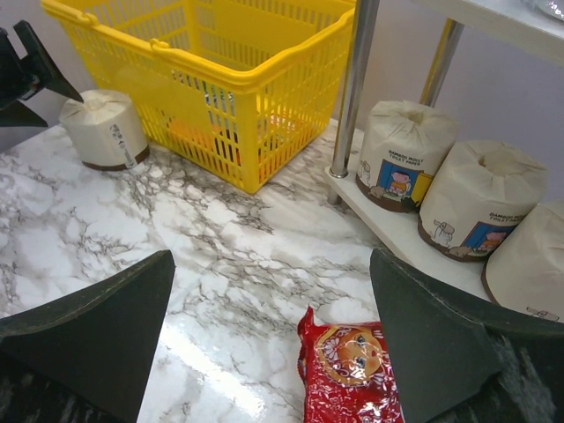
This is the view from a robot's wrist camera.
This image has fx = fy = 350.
1. What is the lateral distance, with direction, from the gripper tips to the silver shelf leg at (345, 125), in metres? A rough figure will do. Return JSON. Count right as positive.
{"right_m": 0.09}
2. What is the lateral distance, with direction, from the gripper tips to the yellow basket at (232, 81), in metres? A rough figure will do. Return JSON. Positive means right.
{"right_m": -0.05}
3. What is the lateral distance, with direction, from the gripper tips to the cream paper-wrapped cylindrical roll at (488, 184), in metres? A rough figure will do. Return JSON. Use signs: + is right.
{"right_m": 0.23}
4. What is the lateral distance, with direction, from the gripper tips to the red snack bag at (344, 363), in metres? A rough figure will do. Return JSON. Use signs: + is right.
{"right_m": 0.07}
5. fingertips to the red snack bag, forward component along the gripper's pointing direction only, in metres? A rough figure will do. Return JSON.
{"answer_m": 0.03}
6. How far does the hand need to go straight ahead to be even with the yellow basket, in metres? A rough figure will do. Return JSON.
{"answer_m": 0.29}
